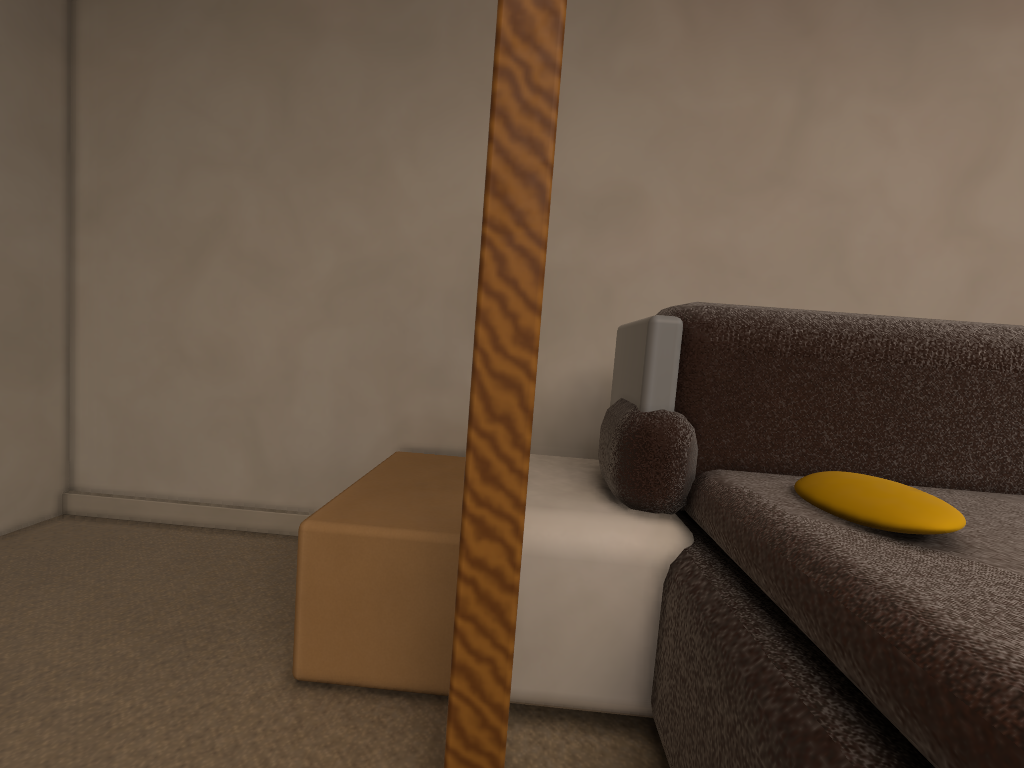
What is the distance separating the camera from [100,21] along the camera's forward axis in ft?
5.496

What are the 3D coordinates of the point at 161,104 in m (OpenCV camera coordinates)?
(-1.323, -1.055, 1.688)

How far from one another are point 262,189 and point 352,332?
63.4 centimetres

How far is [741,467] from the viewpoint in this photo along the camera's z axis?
102.0 centimetres

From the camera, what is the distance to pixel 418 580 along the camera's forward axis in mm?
987

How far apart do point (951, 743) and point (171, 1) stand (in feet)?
8.856

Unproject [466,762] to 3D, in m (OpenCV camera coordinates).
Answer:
(-0.074, 0.613, 0.724)

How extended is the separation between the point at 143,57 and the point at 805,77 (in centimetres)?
243.1

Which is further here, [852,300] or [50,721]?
[852,300]

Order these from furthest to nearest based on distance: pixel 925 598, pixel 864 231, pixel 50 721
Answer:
pixel 864 231
pixel 50 721
pixel 925 598

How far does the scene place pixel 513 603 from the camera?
2.304ft

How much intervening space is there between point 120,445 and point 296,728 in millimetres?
1508

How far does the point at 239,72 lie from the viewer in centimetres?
166.8

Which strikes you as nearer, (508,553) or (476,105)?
(508,553)

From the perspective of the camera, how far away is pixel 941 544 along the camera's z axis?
25.78 inches

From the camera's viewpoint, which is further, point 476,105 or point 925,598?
point 476,105

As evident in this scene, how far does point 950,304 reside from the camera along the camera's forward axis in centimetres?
162.4

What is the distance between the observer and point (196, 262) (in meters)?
1.726

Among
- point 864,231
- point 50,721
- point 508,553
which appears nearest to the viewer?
point 508,553

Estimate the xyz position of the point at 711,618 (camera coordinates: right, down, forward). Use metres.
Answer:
(0.325, 0.382, 0.728)

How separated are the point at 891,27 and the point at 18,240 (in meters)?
3.147

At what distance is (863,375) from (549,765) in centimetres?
104.6

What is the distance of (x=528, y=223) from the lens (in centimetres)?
65.9
